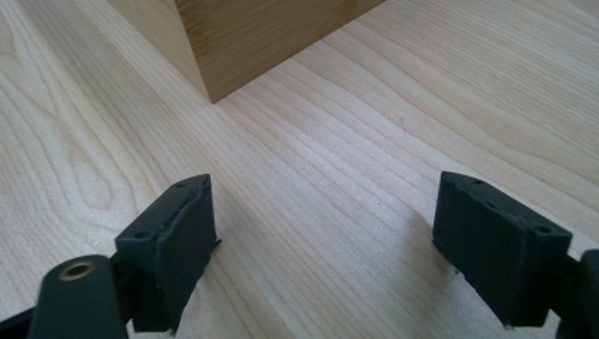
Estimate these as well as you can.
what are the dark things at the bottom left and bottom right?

they look like the two black fingers of a gripper.

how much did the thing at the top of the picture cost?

i can't tell its price from a photo.

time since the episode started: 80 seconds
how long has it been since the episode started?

it's been 80 seconds since the episode started.

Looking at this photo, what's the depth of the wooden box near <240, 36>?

The estimated depth of the wooden box near <240, 36> from the camera is 4.6 inches.

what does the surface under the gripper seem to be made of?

light wood, or something wood-look

